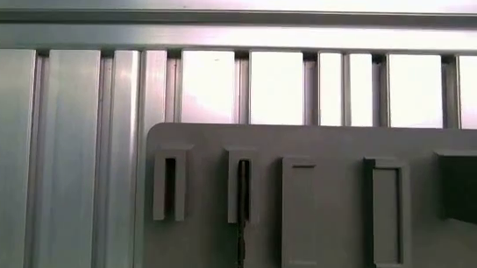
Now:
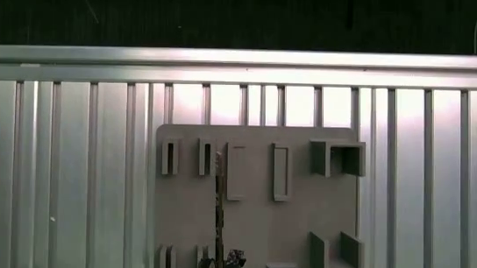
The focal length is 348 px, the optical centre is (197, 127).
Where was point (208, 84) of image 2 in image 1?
[245, 53]
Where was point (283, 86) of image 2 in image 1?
[383, 55]
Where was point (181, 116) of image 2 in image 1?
[195, 110]
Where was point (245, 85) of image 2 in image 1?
[314, 54]
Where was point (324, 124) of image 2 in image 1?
[463, 125]
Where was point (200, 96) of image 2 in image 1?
[231, 76]
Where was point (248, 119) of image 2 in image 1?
[319, 118]
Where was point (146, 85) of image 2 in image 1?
[135, 54]
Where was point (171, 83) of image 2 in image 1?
[179, 51]
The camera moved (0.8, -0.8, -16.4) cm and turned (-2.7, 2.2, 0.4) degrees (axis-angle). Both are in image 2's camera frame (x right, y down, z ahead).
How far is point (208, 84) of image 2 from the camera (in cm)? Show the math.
Match in image 1: (245, 53)
Lens distortion: small
Corrected for the turn = (245, 53) rotated by (2.7, -2.2, -0.4) degrees = (231, 36)
Parallax in y = 36 - 84 = -48 px
Pixels from centre = 36 - 127 = -91 px
Depth = (focal length * move down - pixels from centre * move ahead) / parallax = (348 * (-0.8) - (-91) * (-16.4)) / (-48) = (-278.4 - 1492.4) / (-48) = -1770.8 / (-48) = 36.9 cm
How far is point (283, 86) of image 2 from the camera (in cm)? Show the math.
Match in image 1: (383, 55)
Lens distortion: small
Corrected for the turn = (383, 55) rotated by (2.7, -2.2, -0.4) degrees = (368, 38)
Parallax in x = 368 - 283 = 85 px
Pixels from centre = 368 - 197 = 171 px
Depth = (focal length * move right - pixels from centre * move ahead) / parallax = (348 * 0.8 - 171 * (-16.4)) / 85 = (278.4 - (-2804.4)) / 85 = 3082.8 / 85 = 36.3 cm
